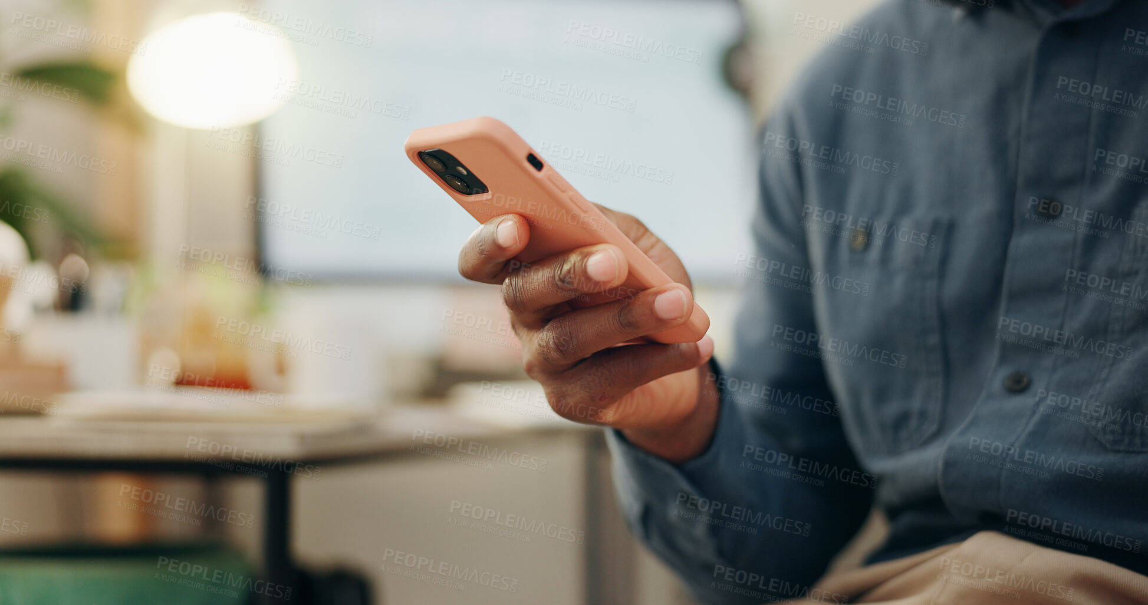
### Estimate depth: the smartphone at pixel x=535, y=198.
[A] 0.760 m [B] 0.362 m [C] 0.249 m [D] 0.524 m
B

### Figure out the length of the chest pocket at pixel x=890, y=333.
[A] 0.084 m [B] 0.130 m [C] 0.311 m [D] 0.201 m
B

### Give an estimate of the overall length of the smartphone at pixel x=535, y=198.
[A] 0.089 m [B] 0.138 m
B

